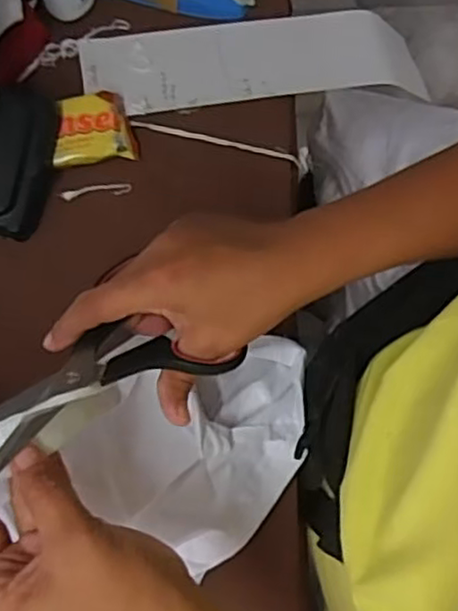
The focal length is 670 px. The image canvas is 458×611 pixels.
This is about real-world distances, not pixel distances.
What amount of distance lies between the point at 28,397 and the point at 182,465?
12.1 centimetres

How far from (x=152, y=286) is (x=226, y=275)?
39mm

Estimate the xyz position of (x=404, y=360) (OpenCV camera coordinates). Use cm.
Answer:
(9.4, 3.0, 35.8)

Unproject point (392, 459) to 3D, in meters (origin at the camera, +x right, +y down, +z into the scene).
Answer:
(0.083, 0.079, 0.336)

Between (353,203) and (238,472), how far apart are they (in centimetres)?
19.0

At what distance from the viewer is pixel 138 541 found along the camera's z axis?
1.017 ft

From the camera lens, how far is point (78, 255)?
21.03 inches

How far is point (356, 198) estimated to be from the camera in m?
0.381

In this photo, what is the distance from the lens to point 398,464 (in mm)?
331

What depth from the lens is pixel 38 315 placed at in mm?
515

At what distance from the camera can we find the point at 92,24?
59.9 cm

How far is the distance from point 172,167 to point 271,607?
34.4 cm

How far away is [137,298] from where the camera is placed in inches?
13.61

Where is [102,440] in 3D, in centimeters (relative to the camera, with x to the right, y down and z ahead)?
(-7.7, 8.3, 40.6)

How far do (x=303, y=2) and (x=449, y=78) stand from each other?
0.400m

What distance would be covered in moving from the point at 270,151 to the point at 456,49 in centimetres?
131.6

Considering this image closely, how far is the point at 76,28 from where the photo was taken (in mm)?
597

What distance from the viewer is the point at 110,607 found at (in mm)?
285
